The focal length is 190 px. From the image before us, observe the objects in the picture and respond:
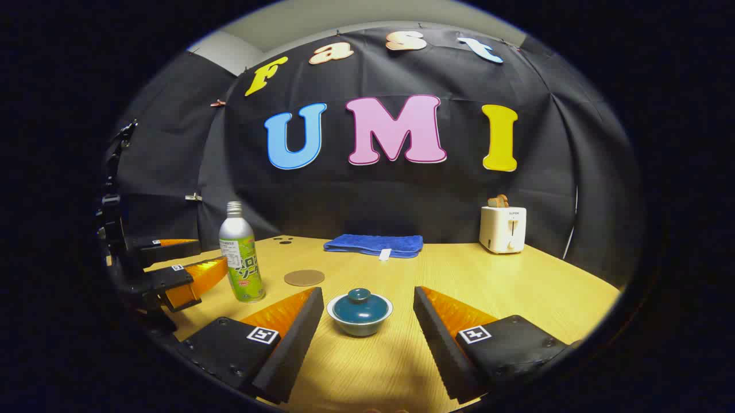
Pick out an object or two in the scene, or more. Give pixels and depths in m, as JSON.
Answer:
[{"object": "white toaster", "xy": [503, 229], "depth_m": 0.458}, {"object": "teacup", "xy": [360, 314], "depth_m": 0.174}, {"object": "folded blue towel", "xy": [373, 245], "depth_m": 0.663}, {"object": "round coaster", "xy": [304, 277], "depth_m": 0.388}]

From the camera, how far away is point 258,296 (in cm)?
24.0

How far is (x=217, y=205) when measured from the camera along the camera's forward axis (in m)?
0.723

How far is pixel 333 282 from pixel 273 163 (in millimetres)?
678

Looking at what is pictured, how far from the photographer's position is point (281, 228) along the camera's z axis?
87.3 centimetres

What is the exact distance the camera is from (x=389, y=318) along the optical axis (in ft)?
0.764

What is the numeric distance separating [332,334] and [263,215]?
2.814ft

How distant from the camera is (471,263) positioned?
446mm

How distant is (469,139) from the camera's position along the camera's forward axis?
574 mm

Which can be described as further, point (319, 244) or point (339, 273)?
point (319, 244)

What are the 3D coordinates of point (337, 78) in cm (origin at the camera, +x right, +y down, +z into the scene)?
(-13.7, -66.4, 60.1)

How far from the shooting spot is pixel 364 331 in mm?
176

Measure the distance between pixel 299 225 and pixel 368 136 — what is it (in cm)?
56.1

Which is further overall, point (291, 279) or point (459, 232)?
point (459, 232)

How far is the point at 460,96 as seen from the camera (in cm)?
52.1

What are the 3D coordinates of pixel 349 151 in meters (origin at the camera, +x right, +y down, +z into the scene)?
(-0.076, -0.265, 0.683)

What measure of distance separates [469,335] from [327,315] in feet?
0.772

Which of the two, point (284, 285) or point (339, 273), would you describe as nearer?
point (284, 285)
